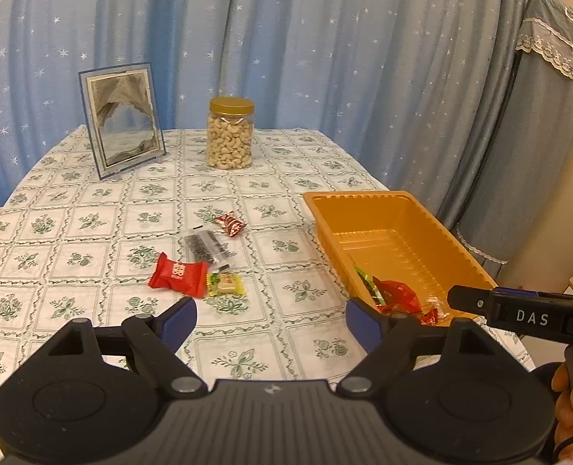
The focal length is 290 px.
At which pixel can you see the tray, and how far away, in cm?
[427,218], 43.8 cm

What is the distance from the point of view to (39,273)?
289 millimetres

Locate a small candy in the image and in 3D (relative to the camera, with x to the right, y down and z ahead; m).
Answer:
[232, 224], at (-0.081, -0.012, 0.427)

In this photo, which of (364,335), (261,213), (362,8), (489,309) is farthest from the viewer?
(362,8)

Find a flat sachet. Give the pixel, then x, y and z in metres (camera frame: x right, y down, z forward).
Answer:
[205,248], at (-0.104, 0.020, 0.367)

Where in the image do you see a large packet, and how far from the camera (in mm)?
(178, 275), 318 mm

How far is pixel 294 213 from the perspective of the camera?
0.496 meters

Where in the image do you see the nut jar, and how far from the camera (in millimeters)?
(230, 133), 547 millimeters

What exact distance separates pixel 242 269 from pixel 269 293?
51 millimetres

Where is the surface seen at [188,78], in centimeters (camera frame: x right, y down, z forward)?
(-26.5, -42.5, 68.6)

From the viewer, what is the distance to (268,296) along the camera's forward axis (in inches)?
13.66

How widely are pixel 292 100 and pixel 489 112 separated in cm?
95.2

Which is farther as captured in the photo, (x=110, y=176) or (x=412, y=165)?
(x=412, y=165)

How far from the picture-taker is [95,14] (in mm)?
485

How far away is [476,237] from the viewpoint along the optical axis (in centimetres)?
118.7

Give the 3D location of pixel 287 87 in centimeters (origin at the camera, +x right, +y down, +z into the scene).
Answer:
(0.6, -44.9, 82.6)

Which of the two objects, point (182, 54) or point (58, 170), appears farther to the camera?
point (182, 54)

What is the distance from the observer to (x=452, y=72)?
0.983 m

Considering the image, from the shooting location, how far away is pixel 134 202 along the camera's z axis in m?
0.444

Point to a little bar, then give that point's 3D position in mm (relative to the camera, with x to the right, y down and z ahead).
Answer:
[227, 283], at (-69, 61, 335)

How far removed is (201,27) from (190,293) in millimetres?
679

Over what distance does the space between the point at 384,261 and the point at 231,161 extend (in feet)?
1.181

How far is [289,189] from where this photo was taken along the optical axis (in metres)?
0.554
